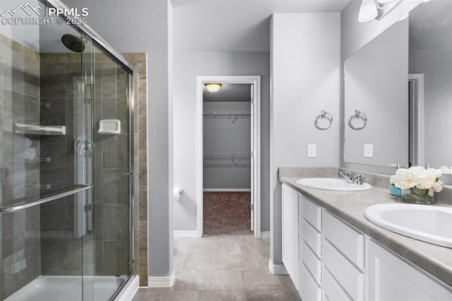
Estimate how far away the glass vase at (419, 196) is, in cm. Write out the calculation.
Edges: (401, 194), (434, 196)
True span: about 16.3 cm
Span in pixels = sqrt((434 - 401)^2 + (196 - 194)^2) = 33 px
Focal length: about 240 px
Distance from the camera = focal length * true span / span in pixels = 240 * 16.3 / 33 = 118.5 cm
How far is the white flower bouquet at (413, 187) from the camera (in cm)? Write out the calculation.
Edges: (390, 184), (443, 184)
True span: about 25.8 cm
Span in pixels = 443 - 390 = 53 px
Distance from the camera = focal length * true span / span in pixels = 240 * 25.8 / 53 = 116.8 cm
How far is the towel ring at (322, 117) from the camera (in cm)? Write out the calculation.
Edges: (329, 113), (318, 129)
True span: about 18.2 cm
Span in pixels = sqrt((329 - 318)^2 + (129 - 113)^2) = 19 px
Distance from the camera = focal length * true span / span in pixels = 240 * 18.2 / 19 = 229.9 cm
